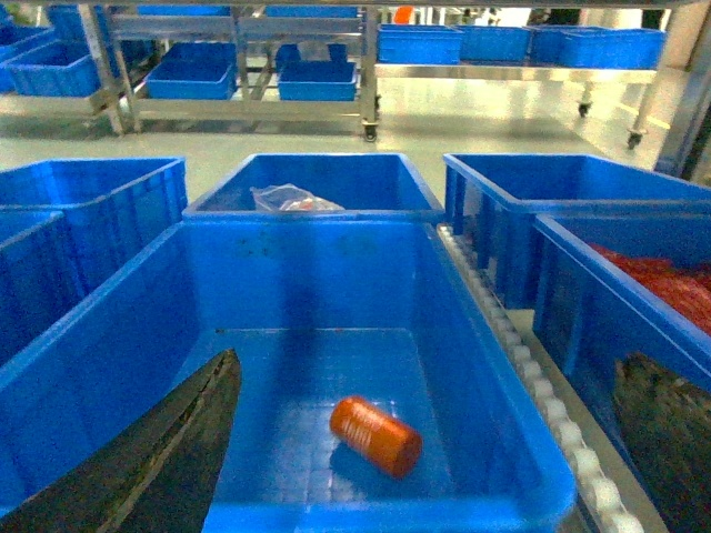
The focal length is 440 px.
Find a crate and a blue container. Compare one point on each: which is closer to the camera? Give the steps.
Crate: pixel (497, 193), depth ≈ 64.7 cm
Blue container: pixel (376, 185), depth ≈ 97.2 cm
Comparison: 64.7 < 97.2
Answer: crate
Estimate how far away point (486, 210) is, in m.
0.729
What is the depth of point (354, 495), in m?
0.391
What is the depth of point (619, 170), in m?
0.874
